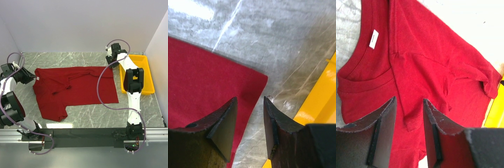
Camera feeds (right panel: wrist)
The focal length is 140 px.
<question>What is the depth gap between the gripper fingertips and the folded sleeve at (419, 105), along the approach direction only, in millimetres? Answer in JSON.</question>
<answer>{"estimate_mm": 91}</answer>
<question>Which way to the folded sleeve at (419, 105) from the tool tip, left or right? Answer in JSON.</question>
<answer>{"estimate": "right"}</answer>
